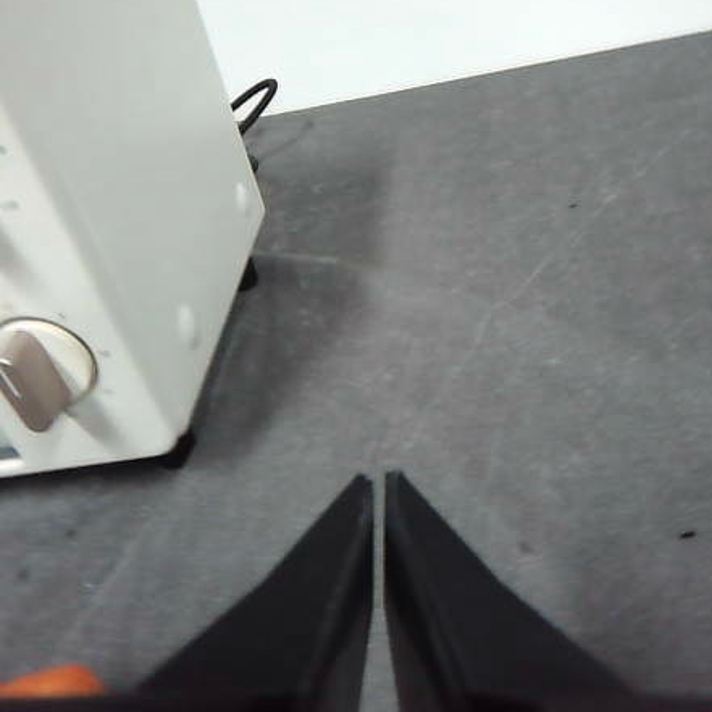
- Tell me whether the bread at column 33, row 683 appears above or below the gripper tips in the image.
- Below
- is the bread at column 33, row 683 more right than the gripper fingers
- No
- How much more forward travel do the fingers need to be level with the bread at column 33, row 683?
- 7.2 cm
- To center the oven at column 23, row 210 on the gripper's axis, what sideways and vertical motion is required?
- Left: 10.7 cm and up: 2.4 cm
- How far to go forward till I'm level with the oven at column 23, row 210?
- 11.5 cm
